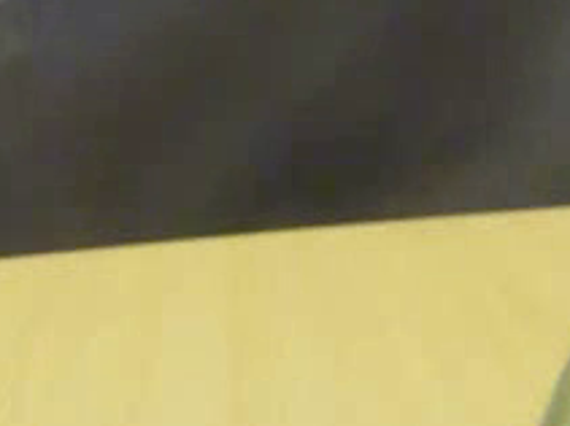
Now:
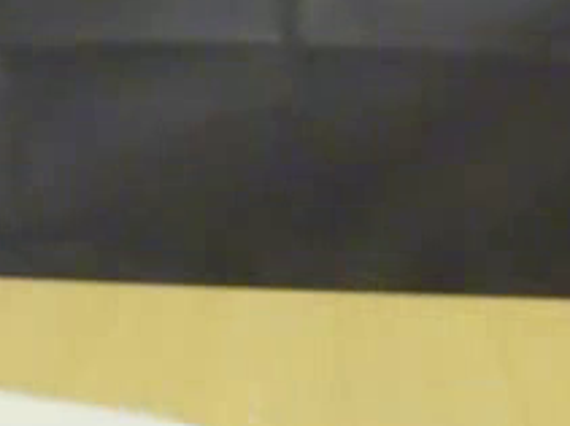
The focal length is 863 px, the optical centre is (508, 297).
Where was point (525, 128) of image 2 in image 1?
[285, 53]
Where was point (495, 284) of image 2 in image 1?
[286, 239]
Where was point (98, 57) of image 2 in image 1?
out of view
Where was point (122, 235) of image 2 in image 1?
out of view
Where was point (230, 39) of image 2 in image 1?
out of view
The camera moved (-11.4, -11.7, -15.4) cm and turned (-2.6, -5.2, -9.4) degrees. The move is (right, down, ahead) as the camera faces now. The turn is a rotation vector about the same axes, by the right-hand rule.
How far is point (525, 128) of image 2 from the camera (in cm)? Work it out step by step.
Match in image 1: (285, 53)
Lens distortion: too large to triangulate
Depth ~ 94.5 cm
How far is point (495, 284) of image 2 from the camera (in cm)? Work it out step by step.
Match in image 1: (286, 239)
Lens distortion: too large to triangulate
Depth ~ 101.3 cm
